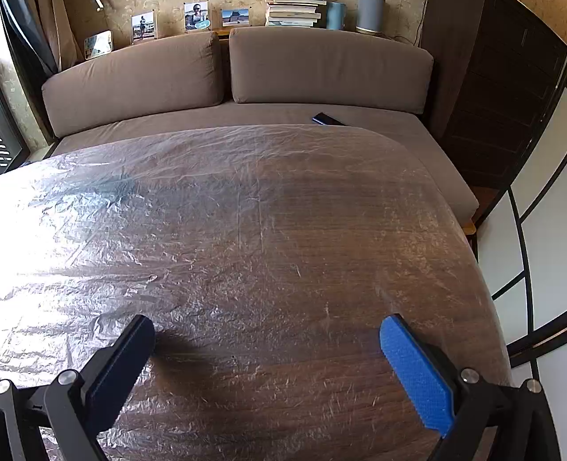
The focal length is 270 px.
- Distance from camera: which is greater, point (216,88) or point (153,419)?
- Point (216,88).
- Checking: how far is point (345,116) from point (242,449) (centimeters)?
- 120.2 centimeters.
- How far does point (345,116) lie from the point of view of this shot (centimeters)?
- 109.3 centimeters.
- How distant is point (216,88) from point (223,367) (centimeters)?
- 119.8 centimeters.
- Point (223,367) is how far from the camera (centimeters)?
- 9.9 centimeters.
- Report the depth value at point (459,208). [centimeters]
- 87.3 centimeters.
